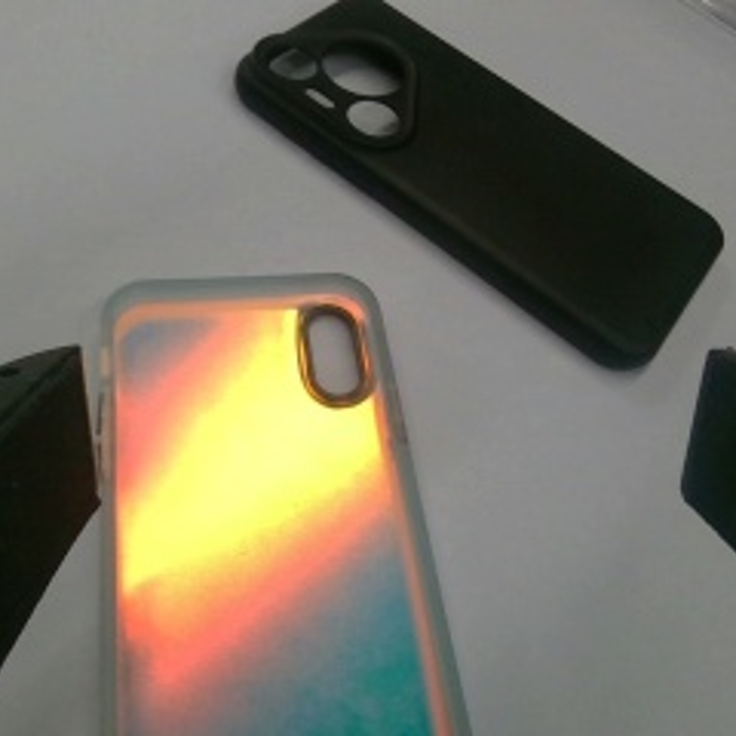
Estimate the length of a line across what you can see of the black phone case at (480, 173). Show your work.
Actual size ≈ 16.1 cm
Edges: (276, 37), (682, 307)
Size in pixels = √((682 − 276)² + (307 − 37)²) = 488 px
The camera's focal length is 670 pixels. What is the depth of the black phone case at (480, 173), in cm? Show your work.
Distance from the camera = focal length × actual size / size in pixels = 670 × 16.1 / 488 = 22.1 cm
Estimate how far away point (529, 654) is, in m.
0.156
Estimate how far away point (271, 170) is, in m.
0.217
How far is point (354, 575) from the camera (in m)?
0.159
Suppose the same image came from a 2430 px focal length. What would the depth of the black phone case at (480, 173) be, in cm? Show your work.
Distance from the camera = focal length × actual size / size in pixels = 2430 × 16.1 / 488 = 80.2 cm
